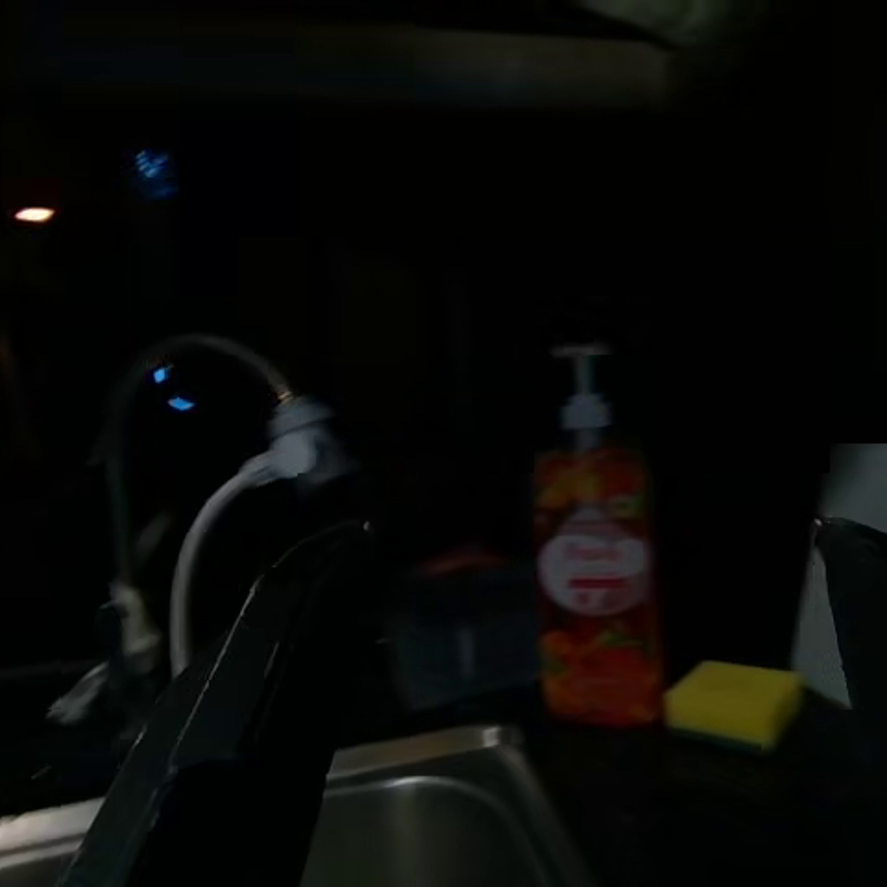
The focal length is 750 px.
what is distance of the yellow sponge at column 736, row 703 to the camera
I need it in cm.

about 49 centimeters

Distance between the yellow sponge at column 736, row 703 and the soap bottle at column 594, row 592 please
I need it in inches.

about 5 inches

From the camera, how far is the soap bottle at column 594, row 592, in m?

about 0.50 meters

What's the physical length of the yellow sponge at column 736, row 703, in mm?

about 89 millimeters

